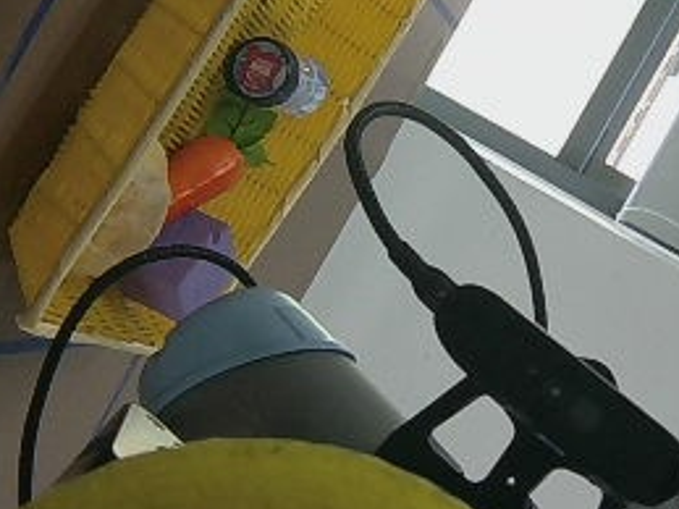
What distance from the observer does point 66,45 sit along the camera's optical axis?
0.71 m

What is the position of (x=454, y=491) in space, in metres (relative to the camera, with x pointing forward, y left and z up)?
(0.360, -0.034, -0.070)

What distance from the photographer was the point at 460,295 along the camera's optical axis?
34.5cm

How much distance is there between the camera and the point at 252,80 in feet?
2.92

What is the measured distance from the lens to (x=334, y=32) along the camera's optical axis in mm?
968

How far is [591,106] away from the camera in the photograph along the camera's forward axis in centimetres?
274.9

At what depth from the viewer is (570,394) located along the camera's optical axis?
32.4 centimetres

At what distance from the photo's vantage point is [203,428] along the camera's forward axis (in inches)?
17.21

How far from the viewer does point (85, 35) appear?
716 millimetres

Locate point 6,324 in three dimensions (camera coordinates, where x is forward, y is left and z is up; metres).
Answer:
(0.836, 0.216, -0.045)

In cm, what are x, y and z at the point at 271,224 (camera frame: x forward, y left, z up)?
(97.5, 5.3, 2.4)

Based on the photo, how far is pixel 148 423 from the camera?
304mm
